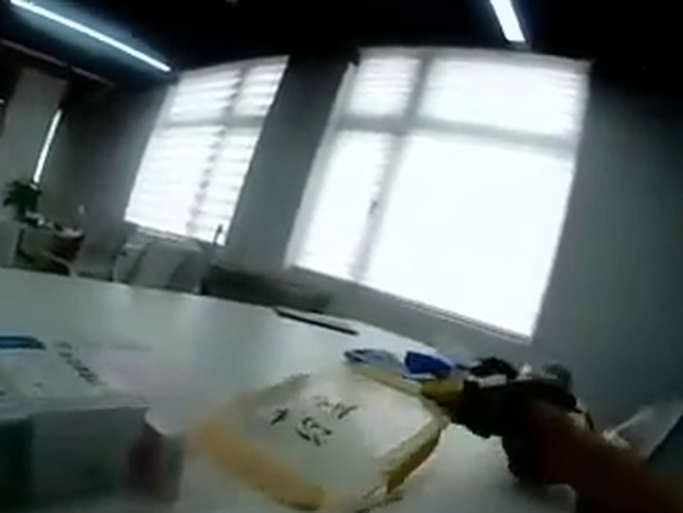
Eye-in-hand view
How far off is the spot at pixel column 375, row 192 from whoever took this picture?
[a] 4.9 ft [b] 9.8 ft [c] 2.5 ft
Answer: [b] 9.8 ft
The spot at pixel column 171, row 354 to the spot at pixel column 113, row 158, how far?
[a] 9.6 ft [b] 18.0 ft [c] 5.1 ft
Answer: [b] 18.0 ft
Not the pixel distance, the real one: how far is the spot at pixel column 339, row 252 from the spot at pixel column 209, row 403?
[a] 4.8 ft [b] 8.5 ft
Answer: [b] 8.5 ft
